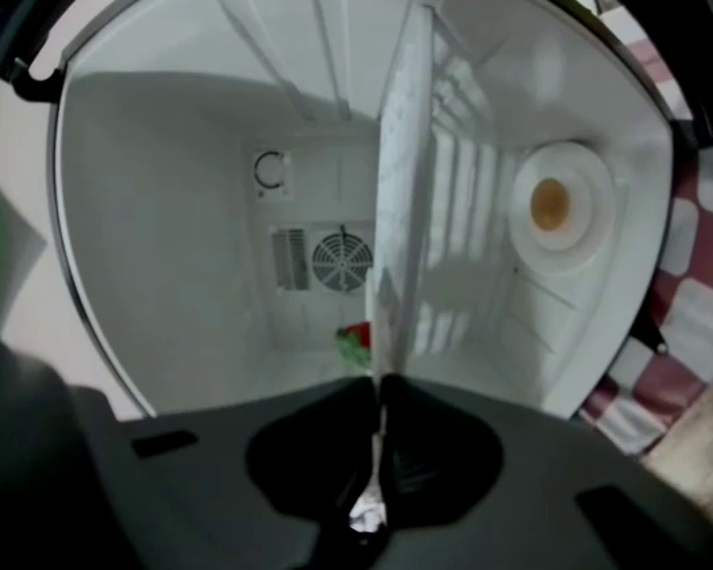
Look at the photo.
(1) How far are the strawberry at pixel (353, 338) and the round lamp at pixel (554, 205) from each other, in metres?
Solution: ~0.239 m
(2) Distance from the spot at (559, 242) to the spot at (307, 327), in metres?
Solution: Approximately 0.358 m.
(3) Could you work out the distance between the spot at (359, 334) and the spot at (525, 370), in metres?
Solution: ~0.246 m
(4) What is the distance between the camera and the round lamp at pixel (554, 205), in metres?
Solution: Its depth is about 0.145 m.
(5) Could you estimate how far the strawberry at pixel (353, 338) is from the camera, in metres?
Solution: The strawberry at pixel (353, 338) sits about 0.151 m away.
